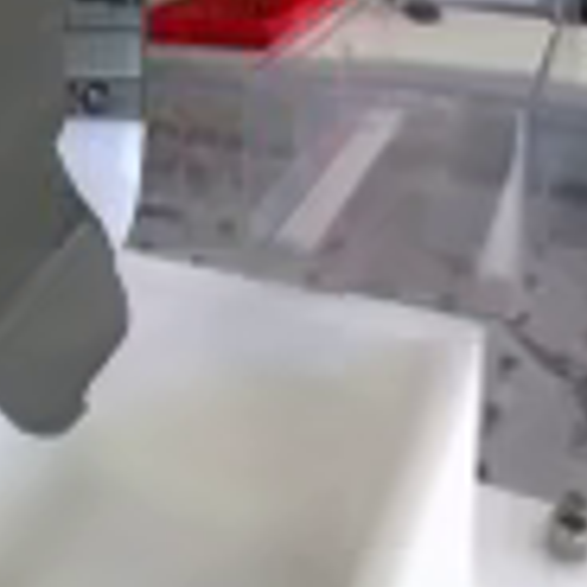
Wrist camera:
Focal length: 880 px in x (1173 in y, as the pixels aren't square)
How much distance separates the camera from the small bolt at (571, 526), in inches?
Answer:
Approximately 8.4 in.
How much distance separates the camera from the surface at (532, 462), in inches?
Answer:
Approximately 9.7 in.
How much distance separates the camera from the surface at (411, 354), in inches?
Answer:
Approximately 6.6 in.
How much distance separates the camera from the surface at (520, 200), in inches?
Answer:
Approximately 11.3 in.
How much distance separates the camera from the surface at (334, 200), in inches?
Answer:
Approximately 13.1 in.
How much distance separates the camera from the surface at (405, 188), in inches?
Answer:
Approximately 12.2 in.
